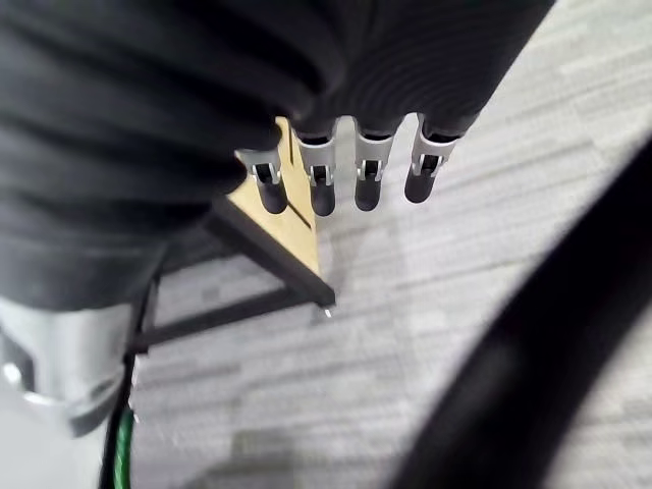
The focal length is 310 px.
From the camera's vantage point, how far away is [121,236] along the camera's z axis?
0.080 meters

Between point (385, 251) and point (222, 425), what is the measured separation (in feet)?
1.877

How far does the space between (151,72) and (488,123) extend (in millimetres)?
881

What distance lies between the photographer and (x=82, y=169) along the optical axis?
63mm

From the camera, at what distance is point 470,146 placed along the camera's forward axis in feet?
2.450

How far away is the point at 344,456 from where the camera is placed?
612mm

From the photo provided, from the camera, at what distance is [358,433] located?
62.0cm

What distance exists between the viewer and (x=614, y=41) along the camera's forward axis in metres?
0.700

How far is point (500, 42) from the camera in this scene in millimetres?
62

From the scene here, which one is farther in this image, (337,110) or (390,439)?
(390,439)

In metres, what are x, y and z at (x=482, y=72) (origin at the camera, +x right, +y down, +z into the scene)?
(0.038, -0.042, 0.071)

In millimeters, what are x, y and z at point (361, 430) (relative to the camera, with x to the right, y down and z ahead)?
(88, 352, 621)

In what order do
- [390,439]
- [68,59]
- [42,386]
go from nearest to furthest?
[68,59], [42,386], [390,439]

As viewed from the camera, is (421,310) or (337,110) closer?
(337,110)

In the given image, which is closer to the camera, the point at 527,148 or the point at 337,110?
the point at 337,110

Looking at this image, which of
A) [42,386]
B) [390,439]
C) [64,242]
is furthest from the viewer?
[390,439]

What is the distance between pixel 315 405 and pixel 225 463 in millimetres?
255

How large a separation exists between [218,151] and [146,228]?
0.110 ft

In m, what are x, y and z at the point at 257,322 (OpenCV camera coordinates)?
(-0.155, 0.169, 0.789)

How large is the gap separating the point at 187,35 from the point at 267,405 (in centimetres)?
77.6

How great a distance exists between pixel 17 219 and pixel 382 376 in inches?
26.09

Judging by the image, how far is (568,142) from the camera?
26.58 inches

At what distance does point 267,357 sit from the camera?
0.754m
